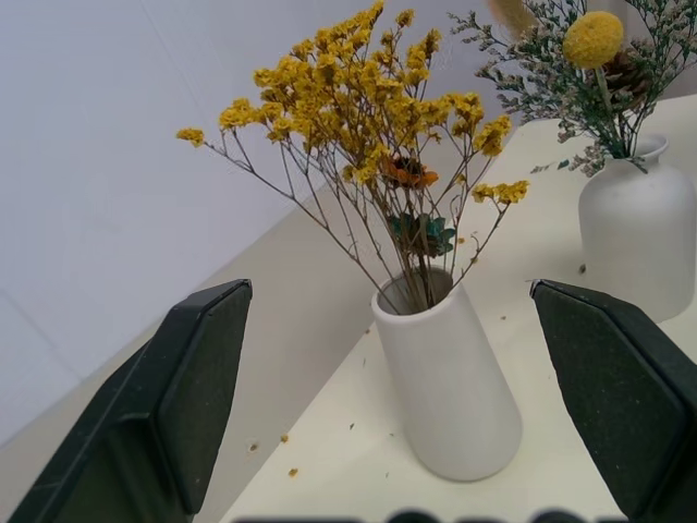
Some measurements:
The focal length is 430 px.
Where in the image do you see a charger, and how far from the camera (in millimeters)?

This image doesn't seem to have a charger in it.

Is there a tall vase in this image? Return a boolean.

true

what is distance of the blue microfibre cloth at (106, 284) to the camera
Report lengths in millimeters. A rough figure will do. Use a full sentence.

I can't find the blue microfibre cloth in this picture.

